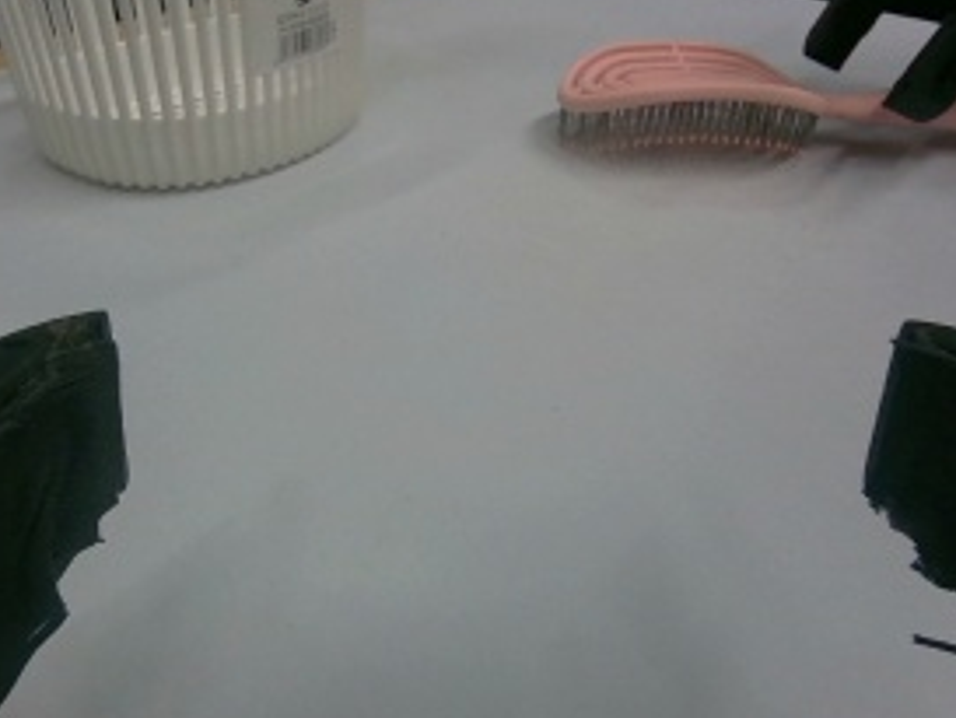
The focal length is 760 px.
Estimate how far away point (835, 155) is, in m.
0.353
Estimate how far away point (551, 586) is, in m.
0.167
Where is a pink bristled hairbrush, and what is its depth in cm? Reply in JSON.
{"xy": [653, 96], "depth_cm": 33.1}
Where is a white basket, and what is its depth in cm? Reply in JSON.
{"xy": [173, 1], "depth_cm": 25.5}
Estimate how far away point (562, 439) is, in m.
0.202
